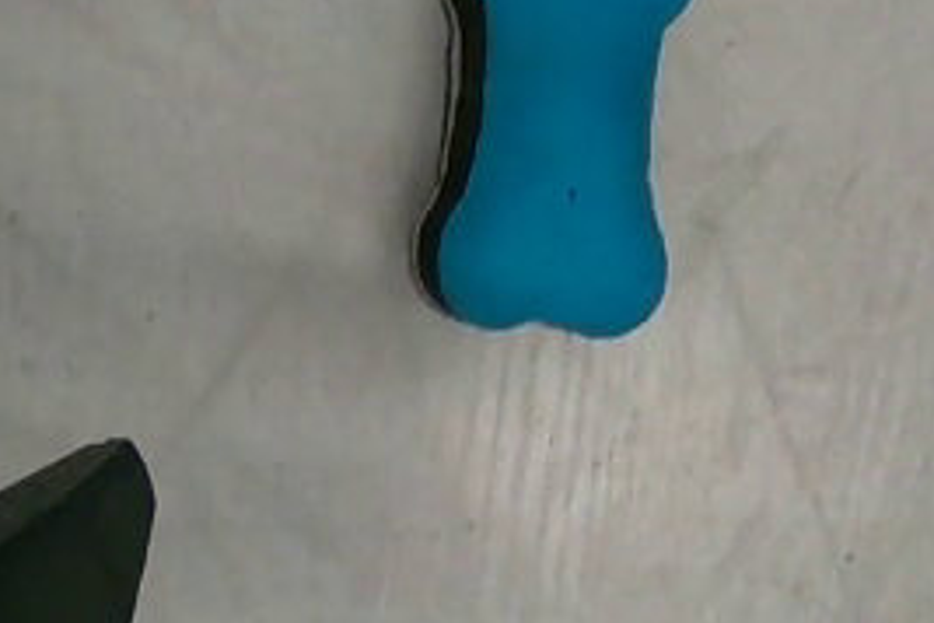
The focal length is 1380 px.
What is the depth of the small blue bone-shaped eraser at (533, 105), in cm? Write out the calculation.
Physical size ≈ 3.3 cm
Edge pixels: (449, 98), (651, 117)
Size in pixels = √((651 − 449)² + (117 − 98)²) = 203 px
Distance = focal length × physical size / size in pixels = 1380 × 3.3 / 203 = 22.4 cm
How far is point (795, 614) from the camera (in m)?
0.259
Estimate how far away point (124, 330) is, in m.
0.214
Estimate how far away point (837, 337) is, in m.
0.258
